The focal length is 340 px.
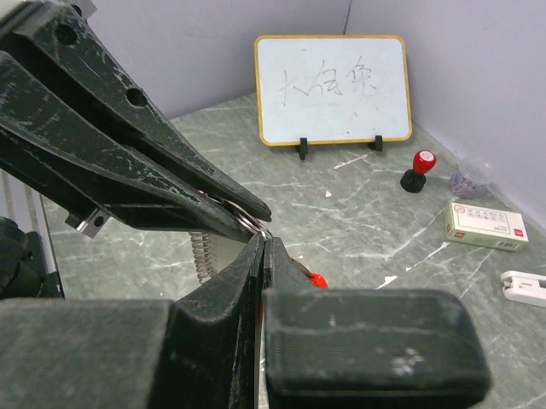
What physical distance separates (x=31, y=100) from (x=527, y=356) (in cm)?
58.3

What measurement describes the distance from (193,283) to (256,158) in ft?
0.878

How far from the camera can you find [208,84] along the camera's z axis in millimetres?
715

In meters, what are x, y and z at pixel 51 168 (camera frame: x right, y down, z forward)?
(-0.101, -0.015, 0.148)

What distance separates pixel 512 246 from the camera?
52.6 cm

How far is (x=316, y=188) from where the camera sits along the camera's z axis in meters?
0.601

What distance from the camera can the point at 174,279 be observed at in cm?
48.6

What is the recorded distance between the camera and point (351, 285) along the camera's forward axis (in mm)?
493

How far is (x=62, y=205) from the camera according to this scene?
170 millimetres

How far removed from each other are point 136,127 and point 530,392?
0.538 m

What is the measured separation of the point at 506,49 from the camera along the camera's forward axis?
0.530 meters

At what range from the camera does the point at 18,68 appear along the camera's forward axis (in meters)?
0.118

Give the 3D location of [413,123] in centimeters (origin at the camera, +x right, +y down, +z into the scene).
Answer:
(29.2, -17.0, 72.8)

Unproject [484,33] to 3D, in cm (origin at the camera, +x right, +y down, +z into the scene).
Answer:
(33.8, -27.9, 54.8)

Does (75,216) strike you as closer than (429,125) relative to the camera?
Yes

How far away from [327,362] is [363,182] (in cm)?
59.8

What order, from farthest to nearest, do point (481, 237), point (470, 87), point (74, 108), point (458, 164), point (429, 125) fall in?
point (429, 125), point (458, 164), point (470, 87), point (481, 237), point (74, 108)

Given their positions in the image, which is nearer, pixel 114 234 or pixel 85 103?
pixel 85 103

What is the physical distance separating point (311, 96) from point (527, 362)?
530mm

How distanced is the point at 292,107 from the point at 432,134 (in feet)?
1.034

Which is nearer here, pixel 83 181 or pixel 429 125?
pixel 83 181

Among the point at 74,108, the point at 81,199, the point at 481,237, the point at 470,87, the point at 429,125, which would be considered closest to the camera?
the point at 74,108

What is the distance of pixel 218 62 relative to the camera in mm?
690
